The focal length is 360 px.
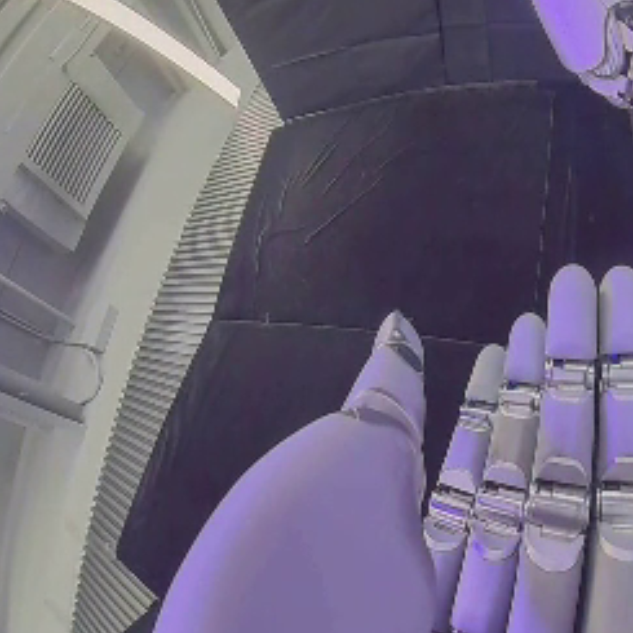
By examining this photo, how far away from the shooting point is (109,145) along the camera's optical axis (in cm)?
187.1

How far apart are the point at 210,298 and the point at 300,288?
1.413 feet

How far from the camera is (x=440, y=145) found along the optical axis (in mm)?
981

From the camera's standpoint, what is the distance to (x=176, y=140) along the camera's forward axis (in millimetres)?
1970

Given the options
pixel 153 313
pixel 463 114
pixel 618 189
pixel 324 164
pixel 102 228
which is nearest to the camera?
pixel 618 189

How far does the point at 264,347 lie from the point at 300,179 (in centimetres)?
52.0

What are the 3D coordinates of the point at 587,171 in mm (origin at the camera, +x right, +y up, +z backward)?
(662, 343, -716)

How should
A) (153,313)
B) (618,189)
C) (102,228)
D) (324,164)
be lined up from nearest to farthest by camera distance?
(618,189) < (324,164) < (153,313) < (102,228)

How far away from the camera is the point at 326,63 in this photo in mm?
1274

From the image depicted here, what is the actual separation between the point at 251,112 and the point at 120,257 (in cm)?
87.4

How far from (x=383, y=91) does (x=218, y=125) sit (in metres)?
1.01

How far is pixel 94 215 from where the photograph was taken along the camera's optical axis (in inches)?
75.43

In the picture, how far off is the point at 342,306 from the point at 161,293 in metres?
0.93

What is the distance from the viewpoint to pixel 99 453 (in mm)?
1329

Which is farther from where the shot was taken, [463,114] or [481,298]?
[463,114]

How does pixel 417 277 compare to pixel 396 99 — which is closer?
pixel 417 277

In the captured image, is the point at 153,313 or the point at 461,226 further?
the point at 153,313

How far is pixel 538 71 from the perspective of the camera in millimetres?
923

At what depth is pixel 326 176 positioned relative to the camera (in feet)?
3.83

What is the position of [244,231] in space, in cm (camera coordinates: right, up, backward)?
(-26.4, 25.3, -129.0)

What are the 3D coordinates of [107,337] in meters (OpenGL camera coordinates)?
(-1.006, -0.030, -1.562)

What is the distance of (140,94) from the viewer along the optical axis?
2.13 metres

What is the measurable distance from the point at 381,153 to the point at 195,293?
2.566 feet
